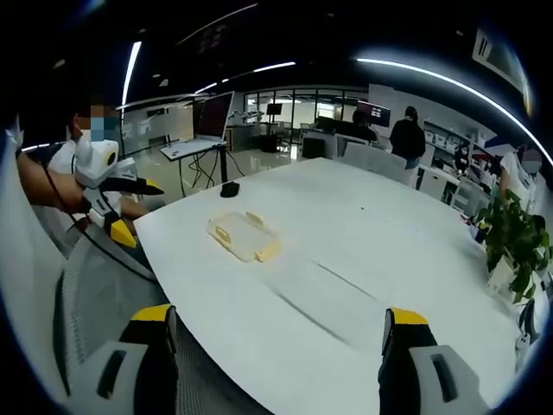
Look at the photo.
Which has the larger distance to the camera, pixel x=181, y=297 or pixel x=258, y=139? Use a full sentence.
Ranking pixel x=181, y=297 and pixel x=258, y=139 by depth, the farther comes out as pixel x=258, y=139.
Which has the larger distance to the camera, pixel x=209, y=367 or pixel x=226, y=117? Use a full sentence.
Ranking pixel x=209, y=367 and pixel x=226, y=117 by depth, the farther comes out as pixel x=226, y=117.
Which has the larger distance to the camera, pixel x=380, y=314 or pixel x=388, y=214? Use a full sentence.
Ranking pixel x=380, y=314 and pixel x=388, y=214 by depth, the farther comes out as pixel x=388, y=214.
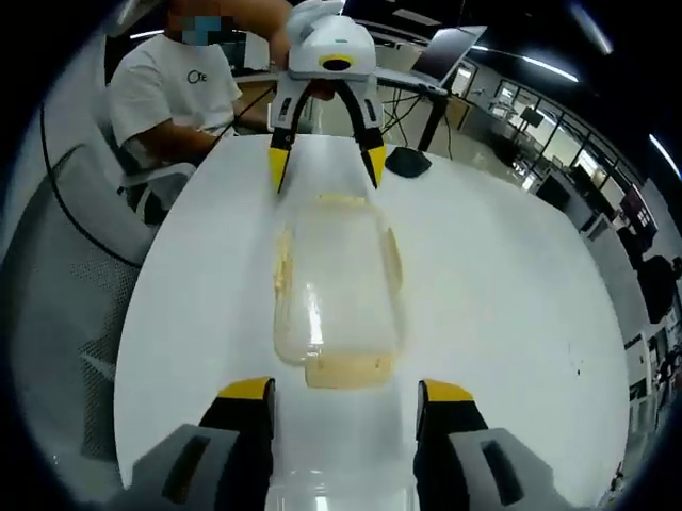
Which has the larger distance to the camera, pixel x=199, y=410 or pixel x=534, y=234? Use a full sentence.
Ranking pixel x=199, y=410 and pixel x=534, y=234 by depth, the farther comes out as pixel x=534, y=234.
Which has the larger distance to the camera, pixel x=500, y=312 or pixel x=297, y=80? Use a full sentence.
Ranking pixel x=500, y=312 and pixel x=297, y=80 by depth, the farther comes out as pixel x=500, y=312.
Which has the larger distance to the camera, pixel x=196, y=213 or pixel x=278, y=401? Use a full sentence.
Ranking pixel x=196, y=213 and pixel x=278, y=401 by depth, the farther comes out as pixel x=196, y=213.
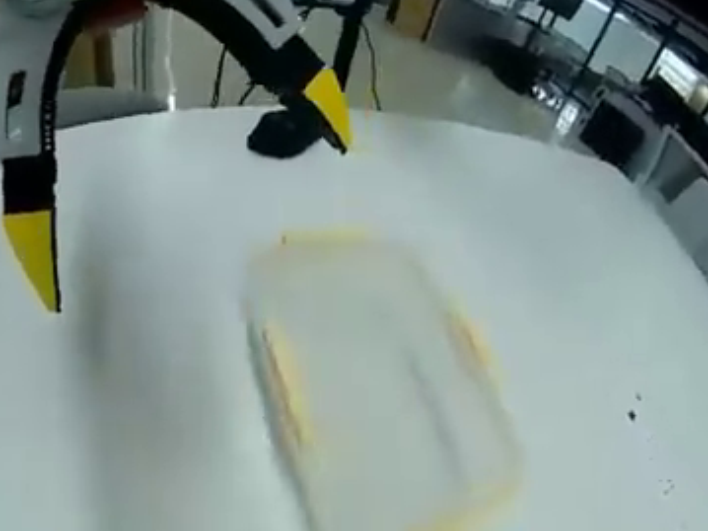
Which has the larger distance to the camera, pixel x=401, y=158 or pixel x=616, y=490? Use a full sentence.
Ranking pixel x=401, y=158 and pixel x=616, y=490 by depth, the farther comes out as pixel x=401, y=158.
Which has the larger distance to the camera, pixel x=296, y=271 or pixel x=395, y=143? Use a full sentence.
Ranking pixel x=296, y=271 and pixel x=395, y=143 by depth, the farther comes out as pixel x=395, y=143.
Which has the larger distance to the camera, pixel x=200, y=372 or pixel x=606, y=354? Use a full sentence.
Ranking pixel x=200, y=372 and pixel x=606, y=354 by depth, the farther comes out as pixel x=606, y=354.
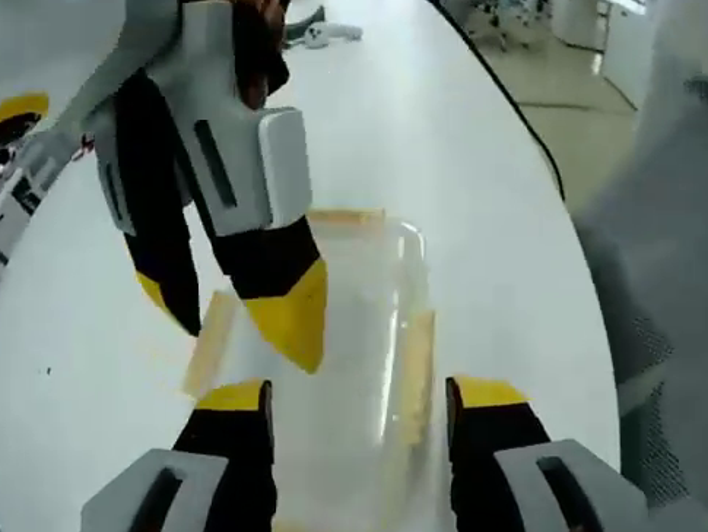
Which has the larger distance to the camera, pixel x=240, y=344 or pixel x=365, y=450? Use a full sentence.
Ranking pixel x=240, y=344 and pixel x=365, y=450 by depth, the farther comes out as pixel x=240, y=344.
Which has the larger distance to the camera, pixel x=501, y=113 or pixel x=208, y=111? Use a full sentence.
Ranking pixel x=501, y=113 and pixel x=208, y=111 by depth, the farther comes out as pixel x=501, y=113.
Which has the larger distance to the camera, pixel x=542, y=107 or pixel x=419, y=62? Use a full sentence.
Ranking pixel x=542, y=107 and pixel x=419, y=62 by depth, the farther comes out as pixel x=542, y=107.
